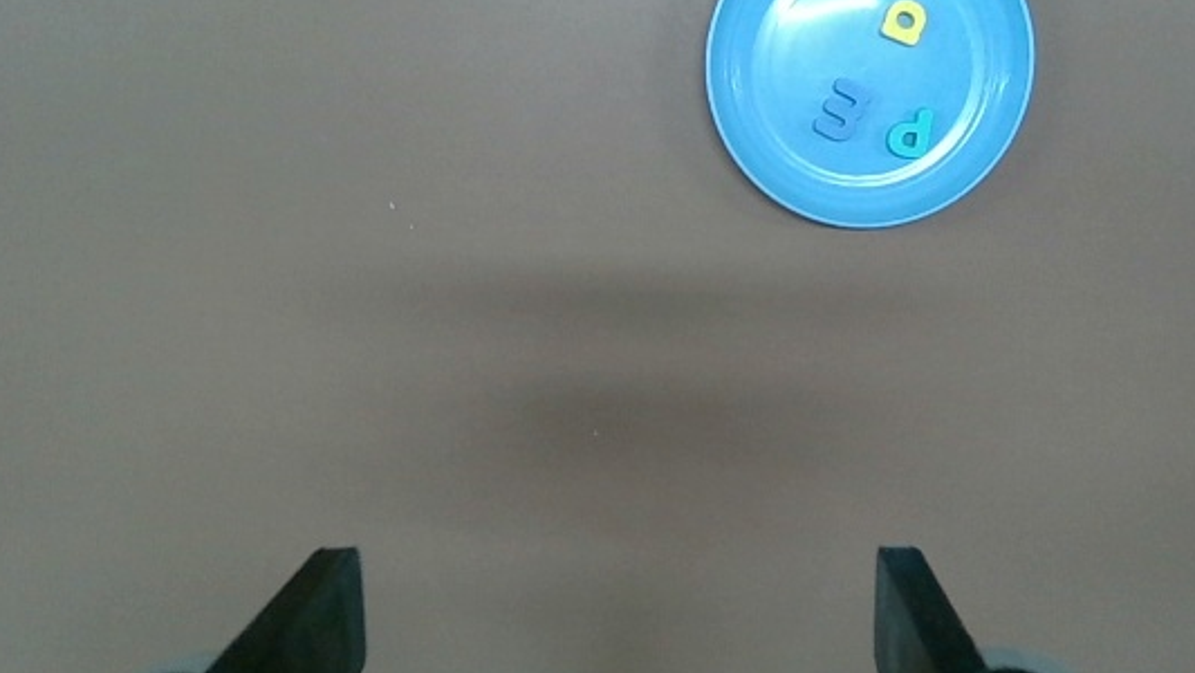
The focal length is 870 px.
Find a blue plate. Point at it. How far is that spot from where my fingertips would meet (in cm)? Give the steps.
Where the fingertips would meet: pixel (622, 567), depth ≈ 16.4 cm
Blue plate: pixel (873, 32), depth ≈ 53.2 cm
Ahead = object depth - fingertip depth = 53.2 - 16.4 = 36.8 cm
Right of the fingertips ≈ 13.1 cm
Down from the fingertips ≈ -18.9 cm
Total distance = √(ahead² + right² + down²) = √(36.8² + 13.1² + (-18.9)²) = 43.4 cm
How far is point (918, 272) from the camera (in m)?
0.567
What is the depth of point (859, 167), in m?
0.546
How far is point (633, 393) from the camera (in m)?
0.580
